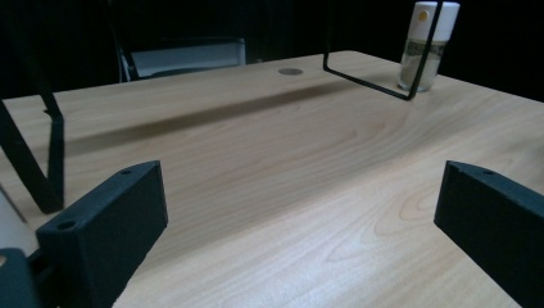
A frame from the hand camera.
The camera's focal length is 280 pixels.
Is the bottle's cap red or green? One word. White
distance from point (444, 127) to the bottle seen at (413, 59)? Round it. 11 cm.
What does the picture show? A light wooden table seen between two dark gripper fingers, with thin black frames standing on it and a clear bottle with a white cap at the far right.
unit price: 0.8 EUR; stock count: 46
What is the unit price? 0.8 EUR
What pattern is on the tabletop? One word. Woodgrain
